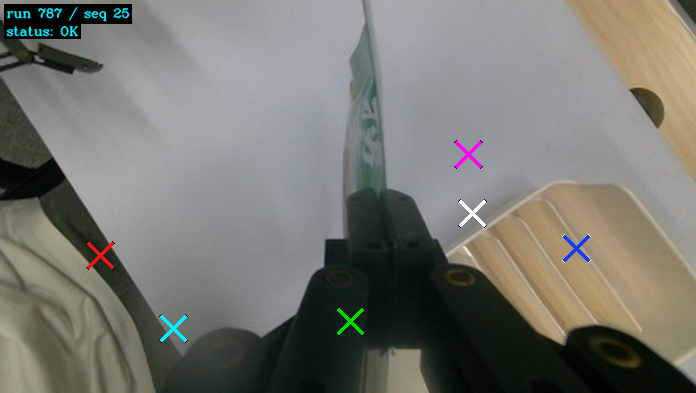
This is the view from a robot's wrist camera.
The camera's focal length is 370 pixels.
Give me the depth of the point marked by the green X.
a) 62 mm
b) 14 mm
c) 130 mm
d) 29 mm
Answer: a) 62 mm
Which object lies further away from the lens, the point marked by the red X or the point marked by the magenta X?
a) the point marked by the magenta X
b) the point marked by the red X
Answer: b) the point marked by the red X
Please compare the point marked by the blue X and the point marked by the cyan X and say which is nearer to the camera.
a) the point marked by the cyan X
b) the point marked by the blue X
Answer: b) the point marked by the blue X
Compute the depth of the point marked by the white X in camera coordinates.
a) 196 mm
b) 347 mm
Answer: b) 347 mm
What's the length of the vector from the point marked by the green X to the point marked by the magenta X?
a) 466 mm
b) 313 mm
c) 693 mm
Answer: b) 313 mm
